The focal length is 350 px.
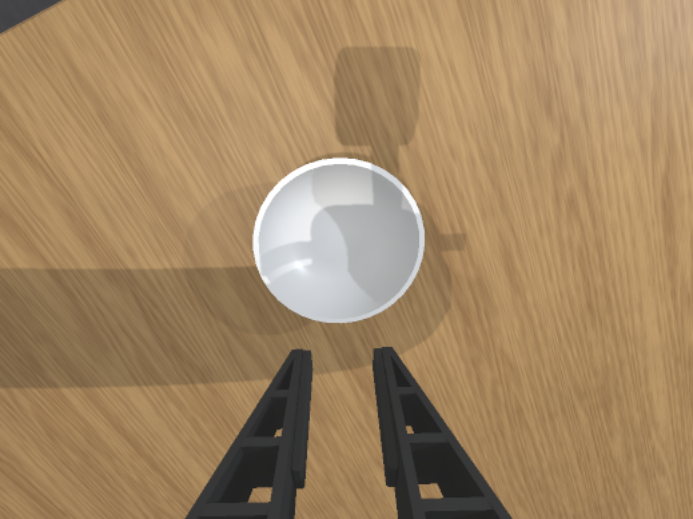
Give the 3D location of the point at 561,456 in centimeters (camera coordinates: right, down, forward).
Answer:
(18.8, 17.3, 30.6)

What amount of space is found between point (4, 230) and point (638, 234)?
40.8cm

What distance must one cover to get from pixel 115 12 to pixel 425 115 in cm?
17.2

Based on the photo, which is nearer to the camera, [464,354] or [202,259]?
[202,259]

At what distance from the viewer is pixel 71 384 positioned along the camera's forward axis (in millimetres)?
247

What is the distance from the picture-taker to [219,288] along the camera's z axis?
232 mm

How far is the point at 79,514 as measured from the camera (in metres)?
0.29

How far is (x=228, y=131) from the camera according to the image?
0.20 meters

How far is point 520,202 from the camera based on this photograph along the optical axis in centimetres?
22.9

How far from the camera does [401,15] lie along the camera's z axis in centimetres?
19.1

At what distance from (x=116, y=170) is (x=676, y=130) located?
340mm

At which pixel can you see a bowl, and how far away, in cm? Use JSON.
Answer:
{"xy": [338, 240], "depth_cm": 22.4}

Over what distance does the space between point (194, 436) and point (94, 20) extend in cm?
27.7

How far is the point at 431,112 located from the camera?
8.17 inches

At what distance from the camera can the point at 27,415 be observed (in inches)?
9.94

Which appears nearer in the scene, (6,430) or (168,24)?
(168,24)

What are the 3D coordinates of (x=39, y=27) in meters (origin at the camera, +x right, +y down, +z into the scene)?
(-0.157, -0.119, 0.179)

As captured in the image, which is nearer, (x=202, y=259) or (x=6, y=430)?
(x=202, y=259)
